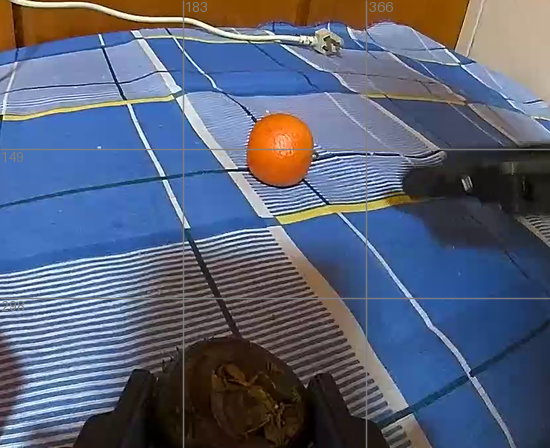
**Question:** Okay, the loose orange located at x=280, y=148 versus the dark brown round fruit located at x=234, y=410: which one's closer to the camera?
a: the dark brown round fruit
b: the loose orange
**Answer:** a: the dark brown round fruit

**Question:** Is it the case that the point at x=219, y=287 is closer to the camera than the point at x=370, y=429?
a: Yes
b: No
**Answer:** b: No

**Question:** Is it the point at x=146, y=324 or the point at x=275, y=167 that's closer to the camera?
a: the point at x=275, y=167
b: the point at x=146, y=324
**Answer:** b: the point at x=146, y=324

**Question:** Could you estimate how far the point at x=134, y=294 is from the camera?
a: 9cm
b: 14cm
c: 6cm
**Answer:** b: 14cm

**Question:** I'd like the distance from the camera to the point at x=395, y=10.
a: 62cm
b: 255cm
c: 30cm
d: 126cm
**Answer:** a: 62cm

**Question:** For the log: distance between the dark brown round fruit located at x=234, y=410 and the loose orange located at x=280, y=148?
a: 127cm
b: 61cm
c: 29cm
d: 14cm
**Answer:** d: 14cm

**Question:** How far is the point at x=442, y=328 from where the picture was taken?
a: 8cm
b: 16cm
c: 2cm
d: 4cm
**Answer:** b: 16cm

